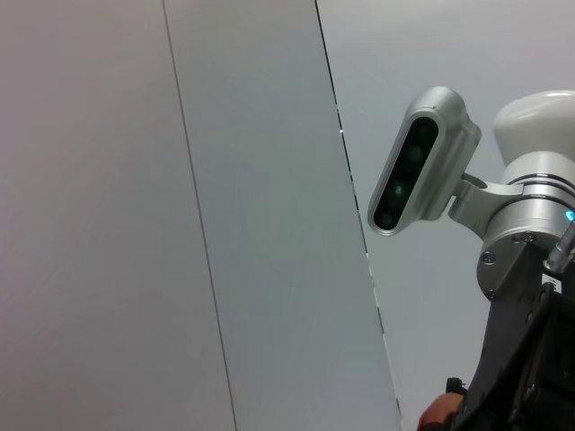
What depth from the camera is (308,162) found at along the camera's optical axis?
833mm

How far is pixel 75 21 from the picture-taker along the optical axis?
1.660 ft

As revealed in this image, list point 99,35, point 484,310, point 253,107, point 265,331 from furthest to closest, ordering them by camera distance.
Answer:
1. point 484,310
2. point 253,107
3. point 265,331
4. point 99,35

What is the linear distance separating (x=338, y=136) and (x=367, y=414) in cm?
45.1

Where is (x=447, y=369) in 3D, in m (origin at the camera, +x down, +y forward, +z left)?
(0.239, 0.869, -0.262)

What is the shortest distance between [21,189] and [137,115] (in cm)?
15.8

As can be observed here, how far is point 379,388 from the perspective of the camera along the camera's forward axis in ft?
2.818

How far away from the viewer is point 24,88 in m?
0.446

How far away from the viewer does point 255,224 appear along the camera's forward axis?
67.6cm

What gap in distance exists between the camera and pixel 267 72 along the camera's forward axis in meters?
0.789

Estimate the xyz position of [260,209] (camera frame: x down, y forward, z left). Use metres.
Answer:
(-0.011, 0.695, 0.026)

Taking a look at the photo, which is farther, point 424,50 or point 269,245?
point 424,50

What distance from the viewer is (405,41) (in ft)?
2.954

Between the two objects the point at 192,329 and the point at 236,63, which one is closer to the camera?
the point at 192,329

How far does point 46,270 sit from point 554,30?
2.474 feet

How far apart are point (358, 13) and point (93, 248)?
0.668 m

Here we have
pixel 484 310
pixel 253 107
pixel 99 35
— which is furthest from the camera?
pixel 484 310

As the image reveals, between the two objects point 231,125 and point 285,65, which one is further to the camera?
point 285,65

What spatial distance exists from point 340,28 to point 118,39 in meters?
0.507

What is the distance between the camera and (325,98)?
0.939 metres

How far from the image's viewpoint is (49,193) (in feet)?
1.455

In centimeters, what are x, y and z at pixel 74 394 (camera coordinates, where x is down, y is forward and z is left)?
(13.4, 42.0, 15.7)

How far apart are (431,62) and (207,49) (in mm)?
392
